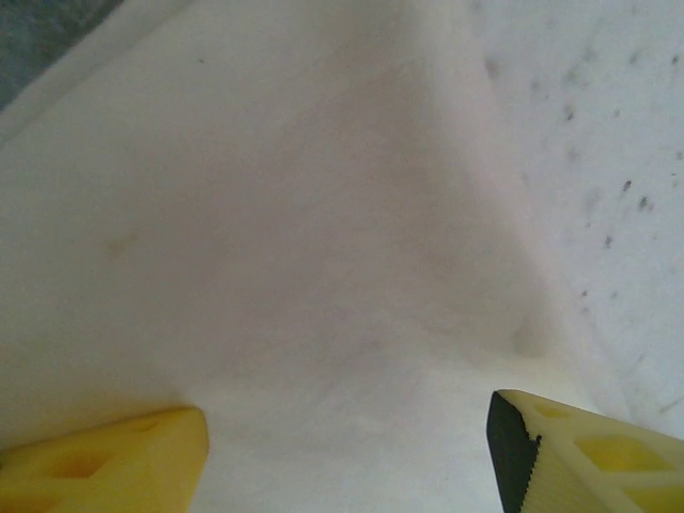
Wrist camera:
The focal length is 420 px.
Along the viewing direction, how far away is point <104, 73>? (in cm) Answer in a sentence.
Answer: The depth of point <104, 73> is 6.5 cm.
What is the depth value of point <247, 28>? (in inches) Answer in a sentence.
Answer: Measured from the camera, point <247, 28> is 2.7 in away.
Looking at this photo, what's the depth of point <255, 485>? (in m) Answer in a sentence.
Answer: In this image, the depth of point <255, 485> is roughly 0.107 m.
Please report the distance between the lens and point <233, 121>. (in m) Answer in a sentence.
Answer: Point <233, 121> appears at a camera distance of 0.074 m.
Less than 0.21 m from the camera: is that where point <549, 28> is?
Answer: Yep
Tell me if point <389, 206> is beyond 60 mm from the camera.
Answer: Yep
